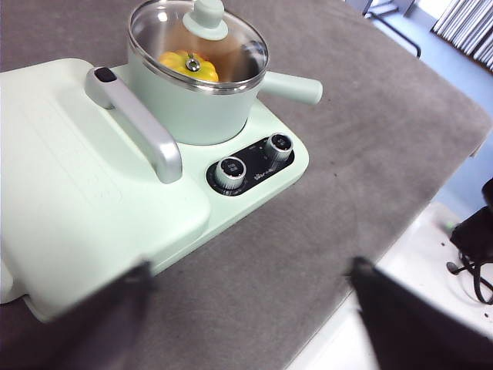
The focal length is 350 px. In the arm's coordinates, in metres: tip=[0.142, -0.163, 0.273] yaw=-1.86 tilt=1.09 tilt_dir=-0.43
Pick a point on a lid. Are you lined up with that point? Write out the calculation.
Lid: pixel (199, 62)
Spot straight below the gripper: below the image
Error right in the image: about -0.033 m
Error up in the image: about 0.277 m
Image right, in the arm's axes = (cos(yaw), sin(yaw)) = (cos(-1.86), sin(-1.86)) = (-0.285, -0.958)
Image up, in the arm's axes = (-sin(yaw), cos(yaw)) = (0.958, -0.285)
Move = error right * image right + error up * image up = -0.033 * (-0.285, -0.958) + 0.277 * (0.958, -0.285) = (0.275, -0.047) m
Target = tip + move = (0.142, -0.163) + (0.275, -0.047) = (0.417, -0.210) m
Length of the move = sqrt(0.275^2 + (-0.047)^2) = 0.279 m
Lined up (within 0.02 m)? 0.279 >= 0.02, so no
